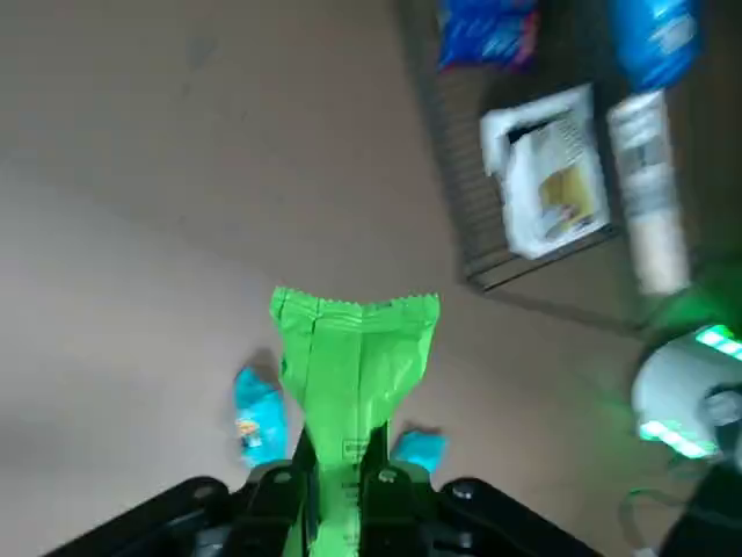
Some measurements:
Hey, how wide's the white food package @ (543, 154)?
Approximately 10.9 centimeters.
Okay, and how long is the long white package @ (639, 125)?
Approximately 15.4 centimeters.
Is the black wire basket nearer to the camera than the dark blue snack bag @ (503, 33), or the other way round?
The dark blue snack bag.
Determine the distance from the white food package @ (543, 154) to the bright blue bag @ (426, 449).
Approximately 36.8 centimeters.
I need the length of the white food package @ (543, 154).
Approximately 15.5 centimeters.
